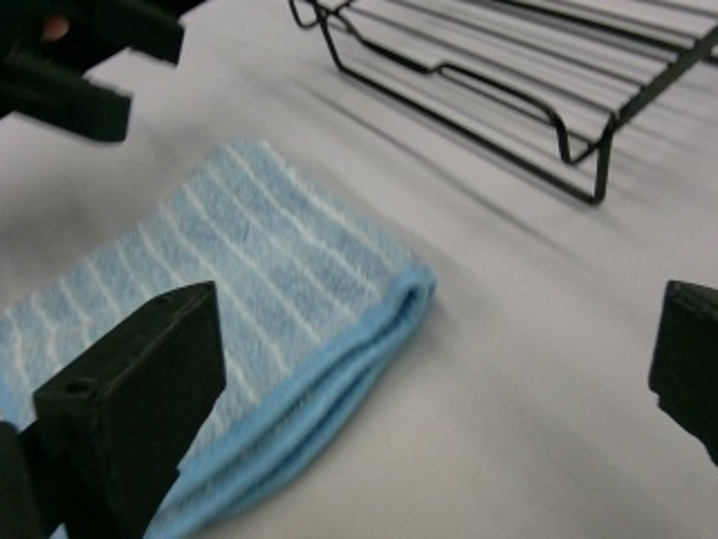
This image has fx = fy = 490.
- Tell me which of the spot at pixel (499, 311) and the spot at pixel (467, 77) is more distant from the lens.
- The spot at pixel (467, 77).
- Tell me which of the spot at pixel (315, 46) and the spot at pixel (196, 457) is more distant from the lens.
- The spot at pixel (315, 46).
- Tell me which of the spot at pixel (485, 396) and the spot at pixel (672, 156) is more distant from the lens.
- The spot at pixel (672, 156).
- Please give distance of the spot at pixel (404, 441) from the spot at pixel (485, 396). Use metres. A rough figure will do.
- Approximately 0.03 m.
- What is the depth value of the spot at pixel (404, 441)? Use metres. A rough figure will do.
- Approximately 0.16 m.
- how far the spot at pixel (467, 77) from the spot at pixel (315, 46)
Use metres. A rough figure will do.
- Approximately 0.13 m.
